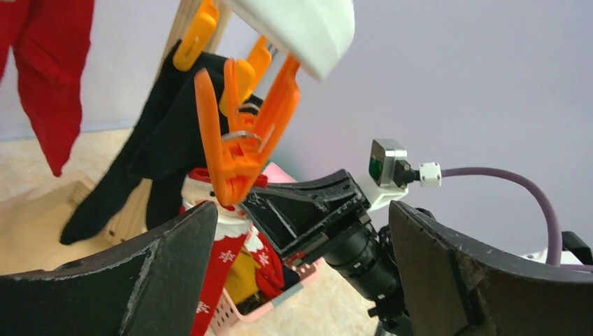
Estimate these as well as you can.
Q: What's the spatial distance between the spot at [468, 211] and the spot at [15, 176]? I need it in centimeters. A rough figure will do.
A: 89
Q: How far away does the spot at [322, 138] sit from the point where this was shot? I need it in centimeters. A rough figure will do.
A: 87
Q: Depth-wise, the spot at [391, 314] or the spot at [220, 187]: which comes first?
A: spot at [220, 187]
